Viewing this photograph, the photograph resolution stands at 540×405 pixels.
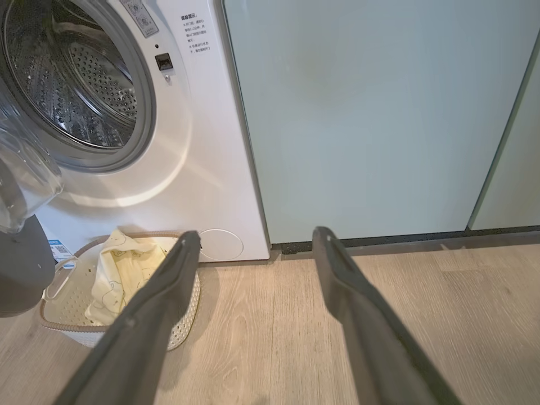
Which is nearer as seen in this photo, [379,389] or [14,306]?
[379,389]

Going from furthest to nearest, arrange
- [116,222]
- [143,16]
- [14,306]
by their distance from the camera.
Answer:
1. [116,222]
2. [143,16]
3. [14,306]

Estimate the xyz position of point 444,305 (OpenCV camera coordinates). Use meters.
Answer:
(0.357, 0.210, 0.570)

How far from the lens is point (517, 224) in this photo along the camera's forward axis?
58.4 cm

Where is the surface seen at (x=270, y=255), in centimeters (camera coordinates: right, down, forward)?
(0.1, 13.5, 70.9)

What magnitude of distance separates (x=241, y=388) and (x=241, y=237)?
29.5 centimetres

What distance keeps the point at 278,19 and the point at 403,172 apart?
1.090 ft

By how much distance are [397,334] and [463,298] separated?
0.649m

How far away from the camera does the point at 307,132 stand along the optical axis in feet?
1.527

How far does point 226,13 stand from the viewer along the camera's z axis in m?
0.362

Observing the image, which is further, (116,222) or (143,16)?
(116,222)

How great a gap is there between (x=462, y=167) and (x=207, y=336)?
1.948 ft

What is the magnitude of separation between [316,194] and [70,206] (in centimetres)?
55.1

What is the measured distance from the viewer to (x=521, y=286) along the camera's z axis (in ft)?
1.898

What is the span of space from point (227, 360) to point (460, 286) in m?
0.514

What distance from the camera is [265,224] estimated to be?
2.054 feet

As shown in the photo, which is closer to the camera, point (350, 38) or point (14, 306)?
point (14, 306)

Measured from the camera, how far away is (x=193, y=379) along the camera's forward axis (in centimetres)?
51.3

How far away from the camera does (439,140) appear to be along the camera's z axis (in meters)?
0.468

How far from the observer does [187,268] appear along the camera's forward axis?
8.7cm

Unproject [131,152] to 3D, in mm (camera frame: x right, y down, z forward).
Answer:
(-268, -98, 522)

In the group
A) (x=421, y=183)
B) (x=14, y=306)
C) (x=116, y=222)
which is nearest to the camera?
(x=14, y=306)

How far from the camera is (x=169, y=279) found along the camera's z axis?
8.0 centimetres
